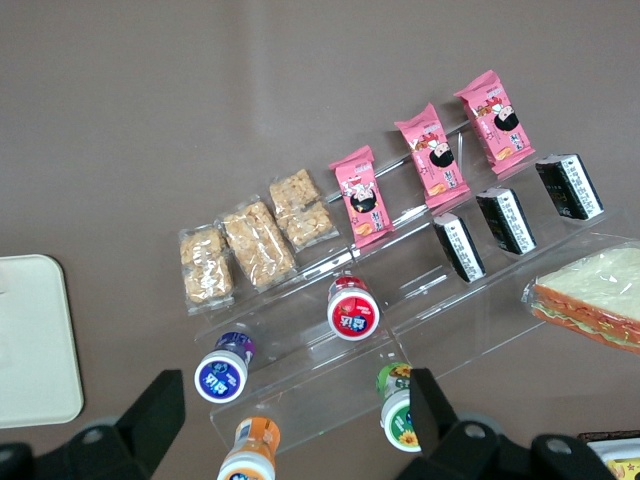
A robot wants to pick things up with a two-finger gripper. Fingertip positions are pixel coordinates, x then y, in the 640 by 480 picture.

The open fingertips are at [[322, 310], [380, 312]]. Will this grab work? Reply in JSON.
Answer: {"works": true}

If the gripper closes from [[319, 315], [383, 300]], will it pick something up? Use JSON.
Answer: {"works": true}

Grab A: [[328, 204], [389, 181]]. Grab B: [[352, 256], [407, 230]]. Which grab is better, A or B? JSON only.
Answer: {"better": "A", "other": "slips"}

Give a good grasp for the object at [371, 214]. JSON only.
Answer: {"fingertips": [[337, 208], [384, 192]]}

